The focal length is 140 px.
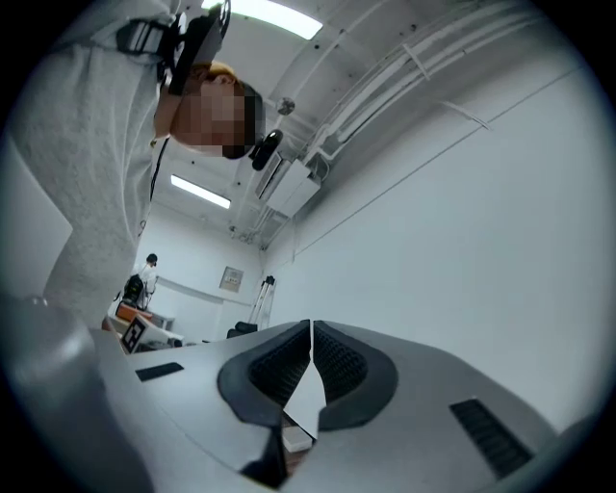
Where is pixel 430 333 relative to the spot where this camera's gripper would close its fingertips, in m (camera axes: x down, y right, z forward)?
(0.375, 0.603, 0.432)

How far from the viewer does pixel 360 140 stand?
5.530 feet

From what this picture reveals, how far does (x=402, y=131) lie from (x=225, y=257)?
3840 millimetres

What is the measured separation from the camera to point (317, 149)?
145.4 cm

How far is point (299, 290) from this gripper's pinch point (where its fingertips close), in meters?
1.693

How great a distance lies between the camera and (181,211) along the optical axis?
2.807 meters

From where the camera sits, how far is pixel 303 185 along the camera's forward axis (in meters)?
1.870

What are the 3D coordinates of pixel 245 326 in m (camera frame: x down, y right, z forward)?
(1.156, -0.940, 1.868)

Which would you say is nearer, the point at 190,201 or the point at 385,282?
the point at 385,282

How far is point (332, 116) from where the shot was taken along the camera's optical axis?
1.375 m

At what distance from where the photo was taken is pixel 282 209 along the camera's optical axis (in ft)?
7.463

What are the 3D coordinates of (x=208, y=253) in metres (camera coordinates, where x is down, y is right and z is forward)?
(0.142, -2.330, 2.930)

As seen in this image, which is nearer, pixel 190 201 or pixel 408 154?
pixel 408 154

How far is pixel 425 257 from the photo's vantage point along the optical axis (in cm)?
70.4

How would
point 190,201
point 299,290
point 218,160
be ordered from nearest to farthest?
point 299,290, point 218,160, point 190,201

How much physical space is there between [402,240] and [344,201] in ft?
2.974

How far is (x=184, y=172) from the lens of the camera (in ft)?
7.115

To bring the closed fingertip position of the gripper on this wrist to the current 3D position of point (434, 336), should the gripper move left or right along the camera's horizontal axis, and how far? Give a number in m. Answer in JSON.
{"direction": "right", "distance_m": 0.612}

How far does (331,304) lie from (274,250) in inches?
84.51

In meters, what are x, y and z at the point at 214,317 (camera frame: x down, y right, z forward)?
(1.472, -2.033, 2.576)

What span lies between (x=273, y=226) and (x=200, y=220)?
1925mm

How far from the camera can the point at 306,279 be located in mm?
1691

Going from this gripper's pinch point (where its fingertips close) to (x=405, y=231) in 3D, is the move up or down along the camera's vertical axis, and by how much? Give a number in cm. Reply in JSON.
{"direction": "up", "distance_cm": 15.9}

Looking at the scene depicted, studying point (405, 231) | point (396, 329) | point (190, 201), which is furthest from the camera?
point (190, 201)

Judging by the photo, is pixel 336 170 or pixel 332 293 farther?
pixel 336 170

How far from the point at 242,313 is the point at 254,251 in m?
1.505

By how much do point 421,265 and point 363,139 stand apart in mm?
1843
